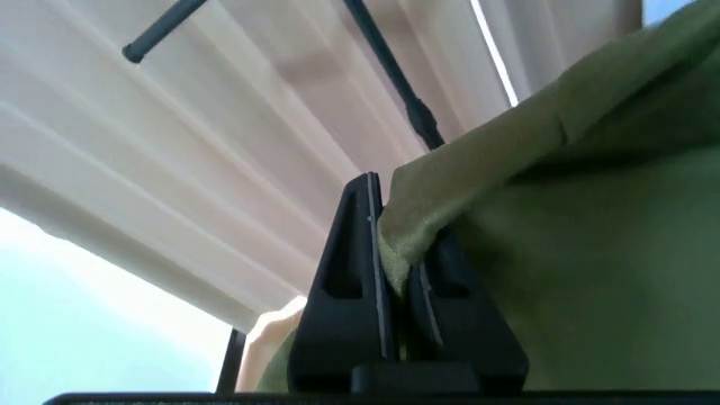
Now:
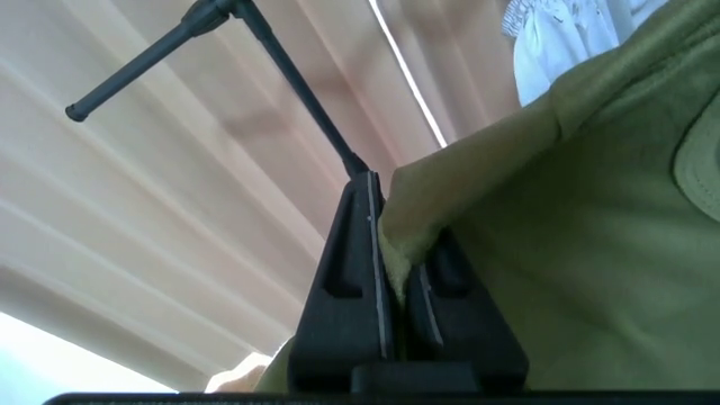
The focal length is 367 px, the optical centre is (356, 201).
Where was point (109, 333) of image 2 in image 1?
[169, 269]
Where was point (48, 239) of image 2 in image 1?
[113, 180]
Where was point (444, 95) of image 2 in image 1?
[519, 35]
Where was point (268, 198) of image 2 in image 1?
[319, 146]
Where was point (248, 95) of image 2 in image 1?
[302, 35]
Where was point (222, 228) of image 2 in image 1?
[272, 176]
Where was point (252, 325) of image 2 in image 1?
[299, 270]
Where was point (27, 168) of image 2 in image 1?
[91, 111]
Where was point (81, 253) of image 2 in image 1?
[142, 195]
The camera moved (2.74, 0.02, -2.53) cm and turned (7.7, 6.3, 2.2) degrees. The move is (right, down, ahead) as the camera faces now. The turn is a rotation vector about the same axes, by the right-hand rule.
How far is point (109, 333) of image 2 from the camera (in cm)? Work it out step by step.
Same point in image 1: (169, 269)
Lens distortion: small
Without the rotation = (169, 269) rotated by (-7.7, -6.3, -2.2) degrees = (110, 337)
Disparity in y = 337 - 333 = 4 px, too small to triangulate
Depth by eye ~ 118.4 cm
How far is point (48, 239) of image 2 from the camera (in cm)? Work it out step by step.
Same point in image 1: (113, 180)
Lens distortion: small
Without the rotation = (113, 180) rotated by (-7.7, -6.3, -2.2) degrees = (49, 241)
Disparity in y = 241 - 239 = 2 px, too small to triangulate
Depth by eye ~ 90.1 cm
